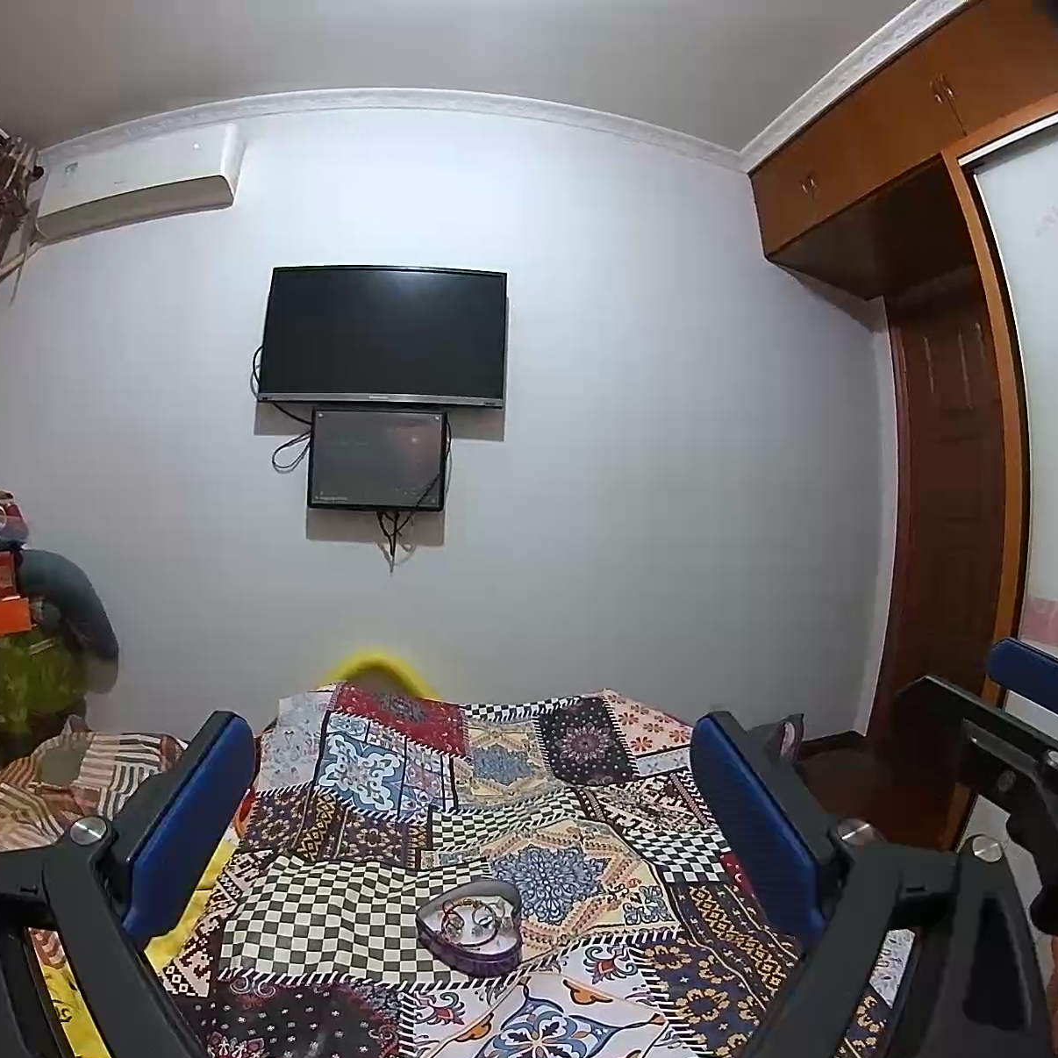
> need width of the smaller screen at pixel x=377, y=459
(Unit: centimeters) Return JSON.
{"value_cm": 40.8}
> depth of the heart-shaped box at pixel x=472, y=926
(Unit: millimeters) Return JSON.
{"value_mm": 412}
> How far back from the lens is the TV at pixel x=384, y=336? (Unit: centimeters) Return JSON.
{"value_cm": 147.4}
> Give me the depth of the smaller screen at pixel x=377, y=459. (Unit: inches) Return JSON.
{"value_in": 59.4}
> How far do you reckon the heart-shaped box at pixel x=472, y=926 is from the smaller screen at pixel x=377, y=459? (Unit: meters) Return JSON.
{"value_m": 1.295}
